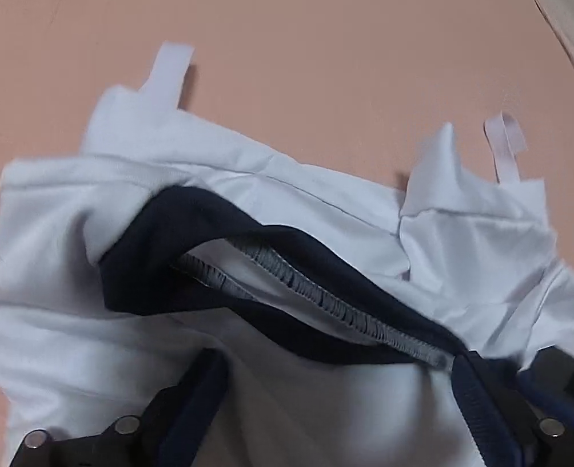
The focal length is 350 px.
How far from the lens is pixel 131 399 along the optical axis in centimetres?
8.7

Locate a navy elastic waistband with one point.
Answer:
[291,247]

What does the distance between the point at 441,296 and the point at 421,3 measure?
258 mm

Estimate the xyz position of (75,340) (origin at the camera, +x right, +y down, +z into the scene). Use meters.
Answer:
(-0.063, 0.029, 0.087)

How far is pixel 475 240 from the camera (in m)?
0.122

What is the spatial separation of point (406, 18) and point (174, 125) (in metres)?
0.205

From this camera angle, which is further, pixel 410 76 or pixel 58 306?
pixel 410 76

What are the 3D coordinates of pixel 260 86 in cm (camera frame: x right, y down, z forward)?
(-1.3, -6.4, 14.5)

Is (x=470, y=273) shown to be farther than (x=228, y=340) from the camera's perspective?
Yes

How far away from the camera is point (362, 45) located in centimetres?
18.2

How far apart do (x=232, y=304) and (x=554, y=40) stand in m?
0.650

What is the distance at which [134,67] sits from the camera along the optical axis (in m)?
0.138

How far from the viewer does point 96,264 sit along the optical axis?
8.7cm

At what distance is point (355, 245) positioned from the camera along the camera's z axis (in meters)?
0.122

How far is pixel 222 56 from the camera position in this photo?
0.145 metres

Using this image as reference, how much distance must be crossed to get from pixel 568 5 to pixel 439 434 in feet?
2.897

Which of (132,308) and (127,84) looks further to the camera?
(127,84)

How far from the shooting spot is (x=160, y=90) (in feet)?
0.415
